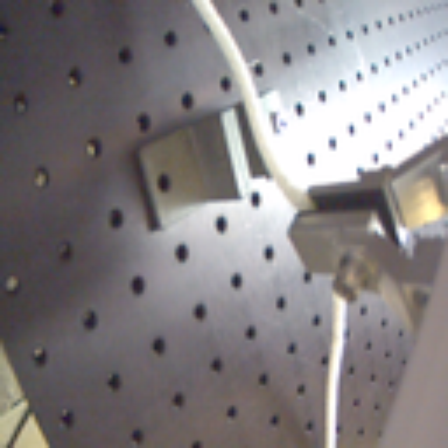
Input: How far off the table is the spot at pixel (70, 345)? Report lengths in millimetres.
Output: about 0 mm
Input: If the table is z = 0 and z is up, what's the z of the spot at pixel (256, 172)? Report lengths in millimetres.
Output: about 16 mm
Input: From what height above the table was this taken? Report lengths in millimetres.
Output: about 154 mm
